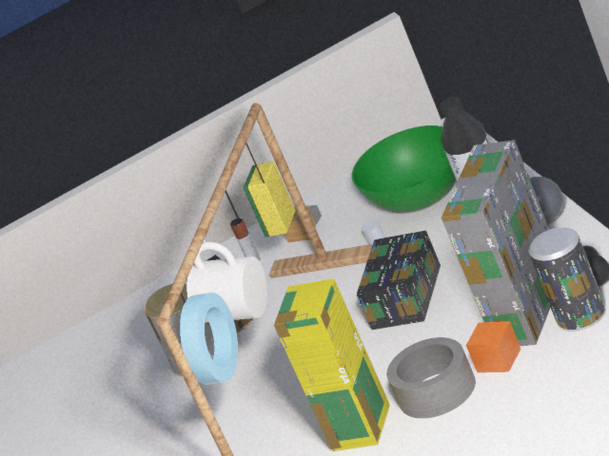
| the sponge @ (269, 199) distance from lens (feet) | 11.9 |
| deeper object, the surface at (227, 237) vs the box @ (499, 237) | surface at (227, 237) |
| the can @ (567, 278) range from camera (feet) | 11.1 |
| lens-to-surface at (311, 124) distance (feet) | 13.4 |
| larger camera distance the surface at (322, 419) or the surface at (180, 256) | surface at (180, 256) |
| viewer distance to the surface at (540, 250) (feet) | 11.1 |
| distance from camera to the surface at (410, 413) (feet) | 11.1 |
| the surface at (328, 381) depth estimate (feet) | 10.9 |
